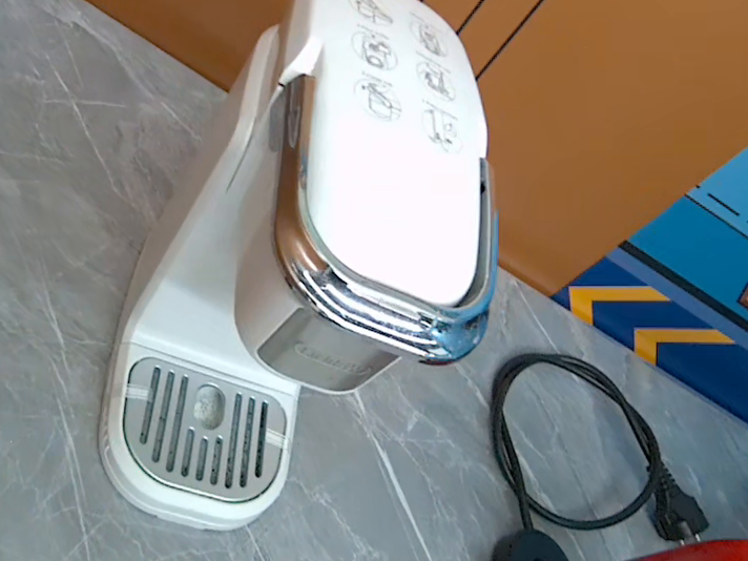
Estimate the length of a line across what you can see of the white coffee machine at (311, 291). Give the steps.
Real size ≈ 28.0 cm
Endpoints: (184, 523), (454, 34)
Apparent size = √((454 − 184)² + (523 − 34)²) = 559 px
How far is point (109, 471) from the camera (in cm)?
39.6
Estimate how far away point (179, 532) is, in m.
0.40
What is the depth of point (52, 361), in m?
0.42
